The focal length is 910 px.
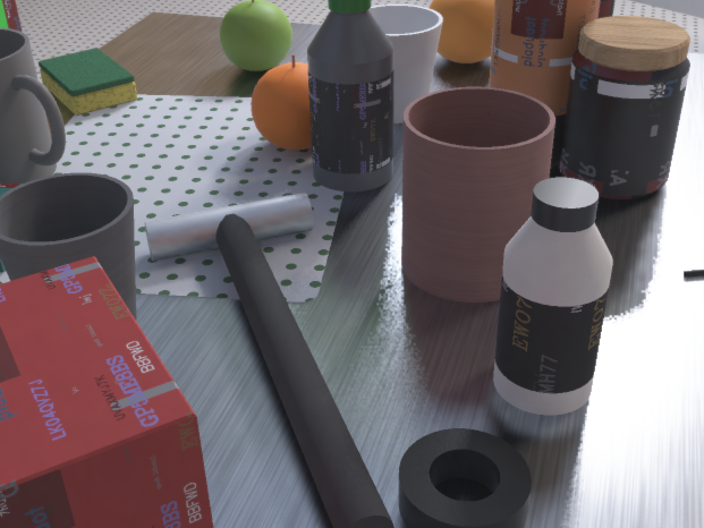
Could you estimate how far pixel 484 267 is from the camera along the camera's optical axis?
21.41 inches

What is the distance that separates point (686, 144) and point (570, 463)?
0.380 meters

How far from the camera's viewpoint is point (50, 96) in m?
0.639

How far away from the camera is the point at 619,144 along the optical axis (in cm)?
63.0

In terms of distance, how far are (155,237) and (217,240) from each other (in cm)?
4.0

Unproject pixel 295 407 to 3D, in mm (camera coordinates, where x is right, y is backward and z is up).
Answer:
(-28, -450, -71)

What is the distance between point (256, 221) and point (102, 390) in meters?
0.356

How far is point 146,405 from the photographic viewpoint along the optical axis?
9.77 inches

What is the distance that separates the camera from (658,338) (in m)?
0.526

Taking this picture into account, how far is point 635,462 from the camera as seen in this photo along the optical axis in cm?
44.6

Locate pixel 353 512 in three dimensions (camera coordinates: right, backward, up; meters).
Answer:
(0.000, -0.389, -0.106)

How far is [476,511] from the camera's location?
39.7 centimetres

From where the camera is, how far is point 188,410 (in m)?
0.246

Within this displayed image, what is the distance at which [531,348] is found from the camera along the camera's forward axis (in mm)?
454

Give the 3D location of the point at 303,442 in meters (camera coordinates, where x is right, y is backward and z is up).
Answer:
(-0.023, -0.434, -0.085)
